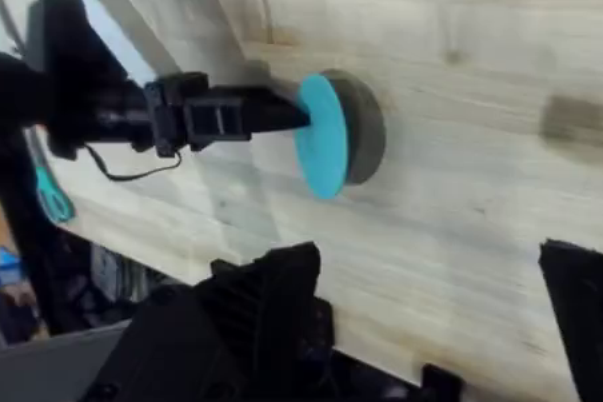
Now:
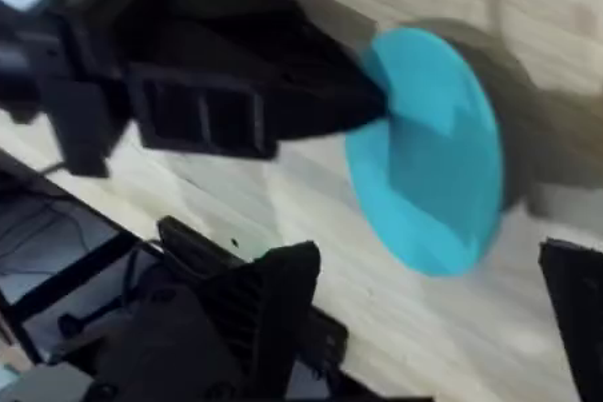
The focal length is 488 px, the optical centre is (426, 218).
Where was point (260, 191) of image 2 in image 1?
[265, 210]
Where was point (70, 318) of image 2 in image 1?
out of view
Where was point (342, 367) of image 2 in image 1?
[338, 348]
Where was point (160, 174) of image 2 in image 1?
[212, 227]
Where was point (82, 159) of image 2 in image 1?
[164, 146]
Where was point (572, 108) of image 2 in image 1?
[385, 91]
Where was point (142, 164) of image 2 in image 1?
[202, 224]
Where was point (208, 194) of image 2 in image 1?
[239, 228]
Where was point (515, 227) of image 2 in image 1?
[388, 171]
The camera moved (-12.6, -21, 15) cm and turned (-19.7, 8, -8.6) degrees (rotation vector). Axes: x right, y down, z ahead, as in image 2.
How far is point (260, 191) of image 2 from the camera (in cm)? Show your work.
Same point in image 1: (265, 210)
Lens distortion: small
Without the rotation = (265, 210) rotated by (19.7, -8, 8.6) degrees = (185, -6)
Parallax in y = -6 − 191 = -197 px
Pixels from centre = -6 − 218 = -224 px
Depth = (focal length × move down − pixels from centre × move ahead) / parallax = (488 × (-21) − (-224) × 15) / (-197) = (-10248 − (-3360)) / (-197) = -6888 / (-197) = 35.0 cm
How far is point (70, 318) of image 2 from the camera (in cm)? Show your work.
Same point in image 1: out of view, so can't triangulate
Estimated depth ≈ 179.2 cm
